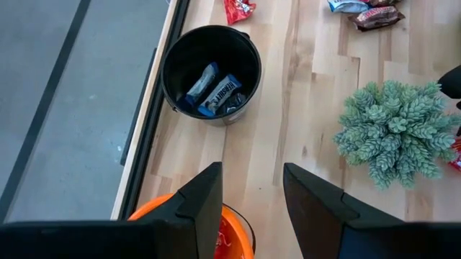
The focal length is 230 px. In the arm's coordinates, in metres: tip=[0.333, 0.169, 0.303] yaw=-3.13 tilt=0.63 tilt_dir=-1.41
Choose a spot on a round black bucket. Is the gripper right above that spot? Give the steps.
Round black bucket: pixel (215, 43)
Going straight down, the gripper lands at: (257, 190)
Offset right in the image ≈ -0.063 m
Offset up in the image ≈ 0.233 m
Image right, in the arm's axes = (cos(yaw), sin(yaw)) = (cos(-3.13), sin(-3.13)) = (-1.000, -0.012)
Image up, in the arm's axes = (-sin(yaw), cos(yaw)) = (0.012, -1.000)
Move = offset right * image right + offset up * image up = -0.063 * (-1.000, -0.012) + 0.233 * (0.012, -1.000) = (0.066, -0.232) m
New position = tip + move = (0.333, 0.169) + (0.066, -0.232) = (0.399, -0.063) m
Length of the move = sqrt(0.066^2 + (-0.232)^2) = 0.241 m
Lined up (within 0.02 m)? 0.241 >= 0.02, so no
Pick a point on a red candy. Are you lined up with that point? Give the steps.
Red candy: pixel (239, 13)
Going straight down, the gripper lands at: (257, 190)
Offset right in the image ≈ -0.027 m
Offset up in the image ≈ 0.347 m
Image right, in the arm's axes = (cos(yaw), sin(yaw)) = (cos(-3.13), sin(-3.13)) = (-1.000, -0.012)
Image up, in the arm's axes = (-sin(yaw), cos(yaw)) = (0.012, -1.000)
Move = offset right * image right + offset up * image up = -0.027 * (-1.000, -0.012) + 0.347 * (0.012, -1.000) = (0.031, -0.347) m
New position = tip + move = (0.333, 0.169) + (0.031, -0.347) = (0.364, -0.178) m
Length of the move = sqrt(0.031^2 + (-0.347)^2) = 0.348 m
Lined up (within 0.02 m)? 0.348 >= 0.02, so no
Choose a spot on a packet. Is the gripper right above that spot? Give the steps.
Packet: pixel (229, 83)
Going straight down, the gripper lands at: (257, 190)
Offset right in the image ≈ -0.047 m
Offset up in the image ≈ 0.188 m
Image right, in the arm's axes = (cos(yaw), sin(yaw)) = (cos(-3.13), sin(-3.13)) = (-1.000, -0.012)
Image up, in the arm's axes = (-sin(yaw), cos(yaw)) = (0.012, -1.000)
Move = offset right * image right + offset up * image up = -0.047 * (-1.000, -0.012) + 0.188 * (0.012, -1.000) = (0.049, -0.187) m
New position = tip + move = (0.333, 0.169) + (0.049, -0.187) = (0.382, -0.018) m
Length of the move = sqrt(0.049^2 + (-0.187)^2) = 0.193 m
Lined up (within 0.02 m)? 0.193 >= 0.02, so no
